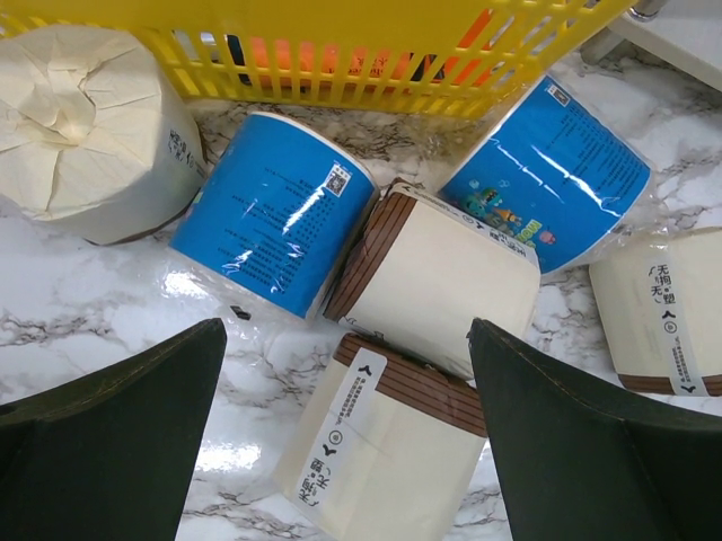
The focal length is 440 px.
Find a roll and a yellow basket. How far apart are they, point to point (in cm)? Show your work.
Roll: pixel (430, 269), depth ≈ 25.5 cm
Yellow basket: pixel (432, 56), depth ≈ 28.3 cm
Gap across the image ≈ 13.8 cm
Depth gap = 28.3 − 25.5 = 2.8 cm
Total distance = √(gap across the image² + depth gap²) = √(13.8² + 2.8²) = 14.1 cm
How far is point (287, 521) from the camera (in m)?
0.339
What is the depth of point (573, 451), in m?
0.077
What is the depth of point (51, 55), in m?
0.241
